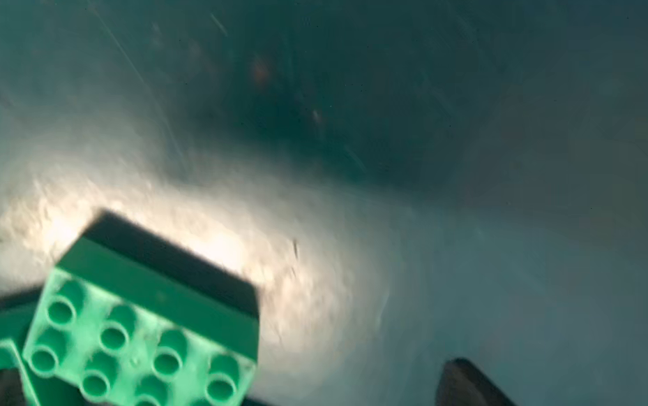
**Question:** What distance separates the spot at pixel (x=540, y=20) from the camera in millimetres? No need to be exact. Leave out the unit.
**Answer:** 134

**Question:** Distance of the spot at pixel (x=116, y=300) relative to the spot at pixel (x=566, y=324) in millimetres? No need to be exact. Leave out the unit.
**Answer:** 131

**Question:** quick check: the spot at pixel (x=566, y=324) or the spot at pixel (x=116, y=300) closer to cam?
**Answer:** spot at pixel (x=116, y=300)

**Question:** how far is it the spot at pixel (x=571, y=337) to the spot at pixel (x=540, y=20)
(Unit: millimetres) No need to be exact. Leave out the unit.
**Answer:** 88

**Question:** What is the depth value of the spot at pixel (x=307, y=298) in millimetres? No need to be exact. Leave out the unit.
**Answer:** 154

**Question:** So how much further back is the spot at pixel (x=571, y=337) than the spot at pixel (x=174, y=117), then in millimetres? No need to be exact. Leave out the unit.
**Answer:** 37

